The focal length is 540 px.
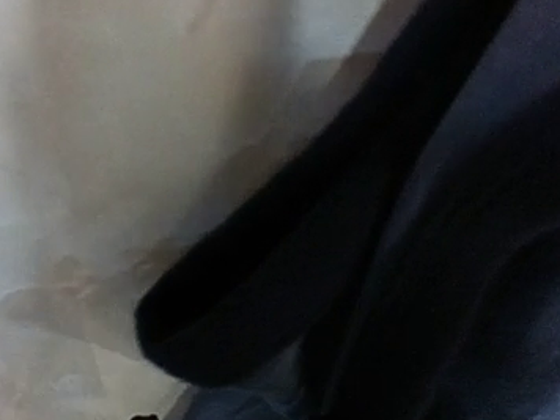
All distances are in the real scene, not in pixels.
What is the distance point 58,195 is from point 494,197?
0.07 m

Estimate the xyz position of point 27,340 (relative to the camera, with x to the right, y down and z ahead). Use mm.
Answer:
(-53, 29, 103)

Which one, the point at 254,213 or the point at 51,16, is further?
the point at 254,213

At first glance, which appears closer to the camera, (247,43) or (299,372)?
(247,43)

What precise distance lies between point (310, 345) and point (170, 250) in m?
0.03

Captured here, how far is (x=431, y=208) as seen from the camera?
82mm

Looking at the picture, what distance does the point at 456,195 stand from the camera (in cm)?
7.9

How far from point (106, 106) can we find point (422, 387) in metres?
0.07

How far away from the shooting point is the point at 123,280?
9.7 cm

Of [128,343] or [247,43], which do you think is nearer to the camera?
[247,43]

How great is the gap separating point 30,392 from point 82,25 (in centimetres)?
8.5

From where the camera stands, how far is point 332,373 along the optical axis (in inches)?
3.94

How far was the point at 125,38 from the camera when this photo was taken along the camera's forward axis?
0.07 m

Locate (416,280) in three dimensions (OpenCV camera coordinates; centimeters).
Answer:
(2.2, 1.2, 8.5)

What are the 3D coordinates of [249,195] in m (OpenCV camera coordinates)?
(-0.005, -0.002, 0.091)

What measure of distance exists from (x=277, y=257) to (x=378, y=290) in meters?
0.02

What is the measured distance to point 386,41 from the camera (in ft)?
0.26

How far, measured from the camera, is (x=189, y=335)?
0.301 ft

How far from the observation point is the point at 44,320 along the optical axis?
0.329ft

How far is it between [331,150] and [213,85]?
0.073 feet

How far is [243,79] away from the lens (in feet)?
0.26
